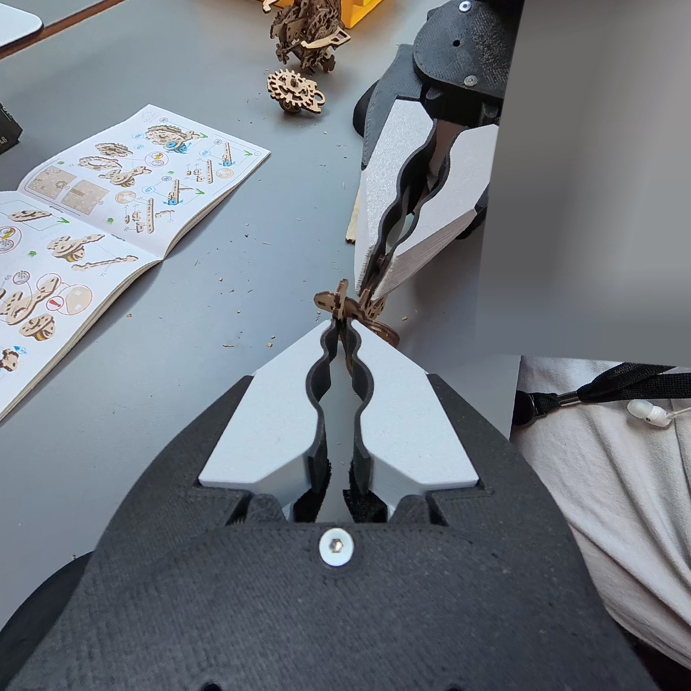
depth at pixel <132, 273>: 0.200m
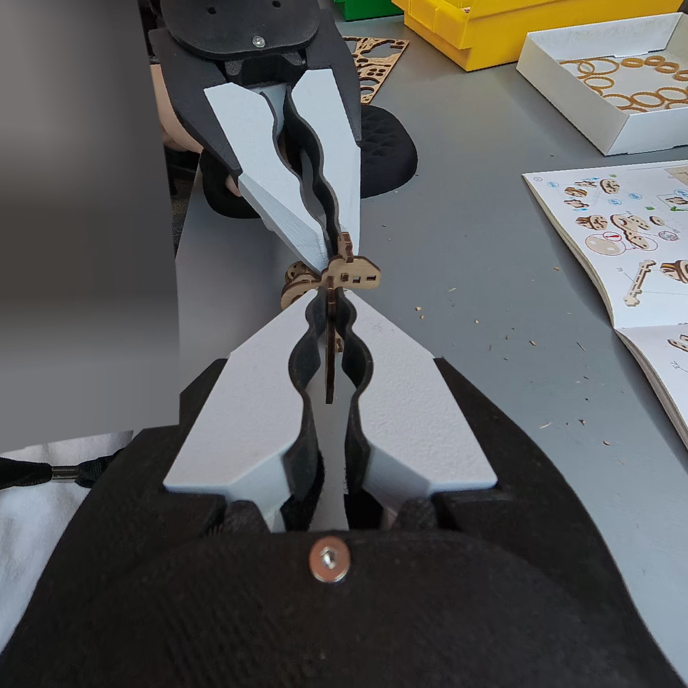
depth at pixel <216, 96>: 0.143m
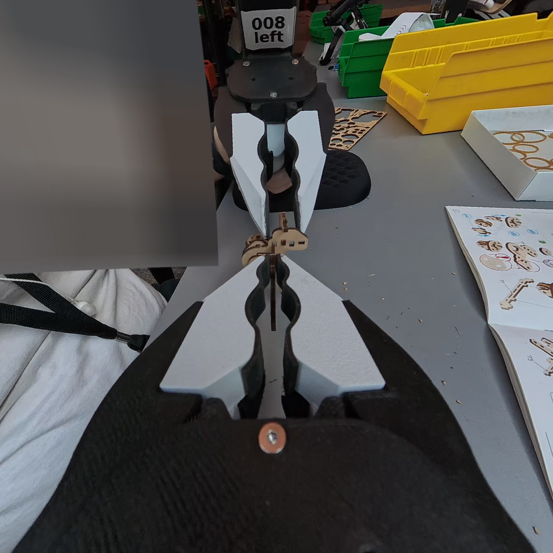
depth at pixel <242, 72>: 0.189m
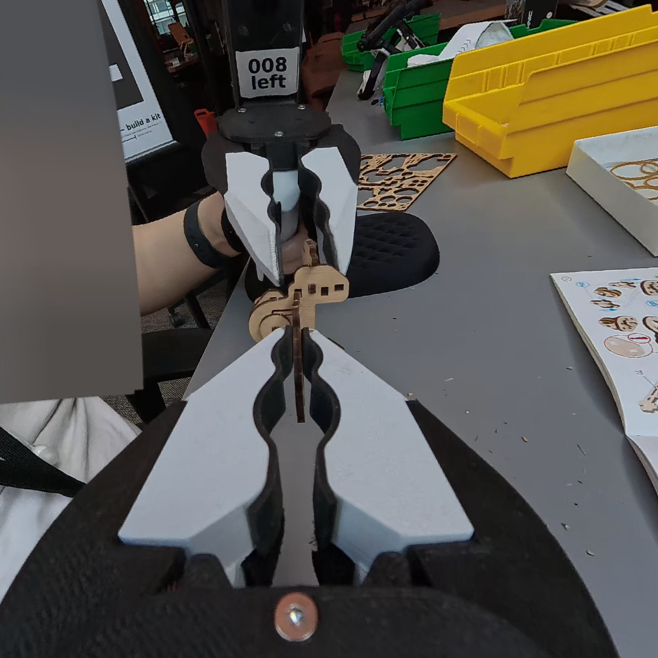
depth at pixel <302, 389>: 0.148m
